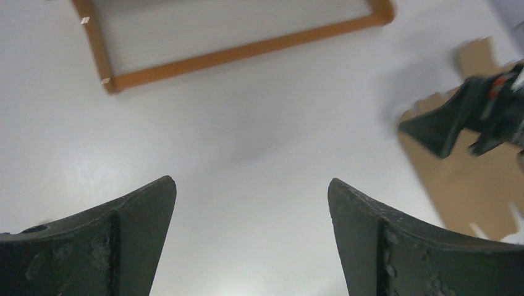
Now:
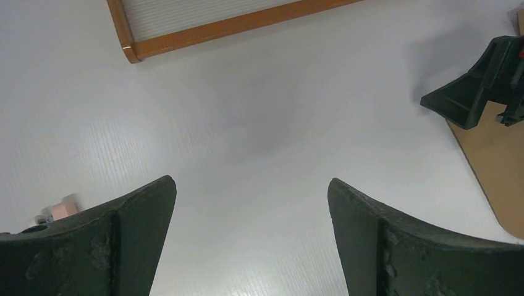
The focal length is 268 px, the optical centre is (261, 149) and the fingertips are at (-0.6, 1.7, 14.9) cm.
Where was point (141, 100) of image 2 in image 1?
[118, 128]
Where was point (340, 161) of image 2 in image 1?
[315, 174]
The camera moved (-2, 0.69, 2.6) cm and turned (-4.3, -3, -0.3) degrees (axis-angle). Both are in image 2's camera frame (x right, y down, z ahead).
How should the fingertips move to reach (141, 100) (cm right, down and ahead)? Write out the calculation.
In image 1: (118, 128)
Lens distortion: small
Without the rotation = (118, 128) rotated by (4.3, 3, 0.3) degrees = (135, 108)
Parallax in y = 108 - 100 = 8 px, too small to triangulate
Depth by eye ≈ 35.3 cm
Right of the camera ≈ -16.0 cm
Down from the camera ≈ -6.5 cm
From the fingertips = (right, down, depth) - fingertips = (-16.0, -6.5, 35.3) - (-0.6, 1.7, 14.9) = (-15.4, -8.2, 20.4) cm
Between the fingers? no
